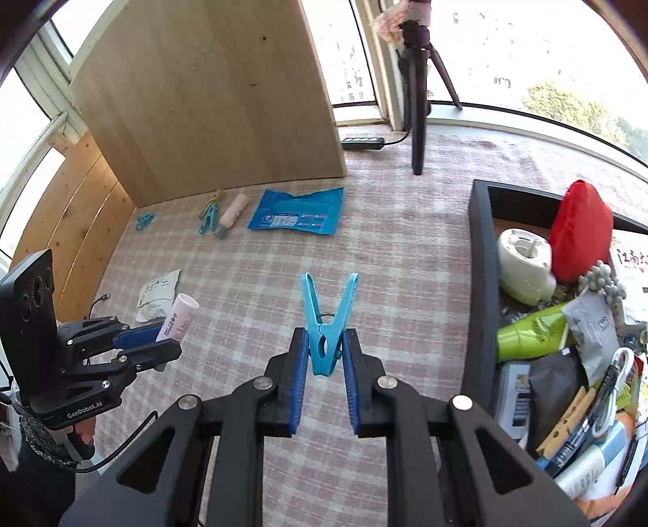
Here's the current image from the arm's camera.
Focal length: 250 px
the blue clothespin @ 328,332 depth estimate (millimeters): 116
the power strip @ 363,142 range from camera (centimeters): 31
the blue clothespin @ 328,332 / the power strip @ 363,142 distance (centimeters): 29
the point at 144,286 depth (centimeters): 34
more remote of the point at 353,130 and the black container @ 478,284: point at 353,130
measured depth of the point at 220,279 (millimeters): 300
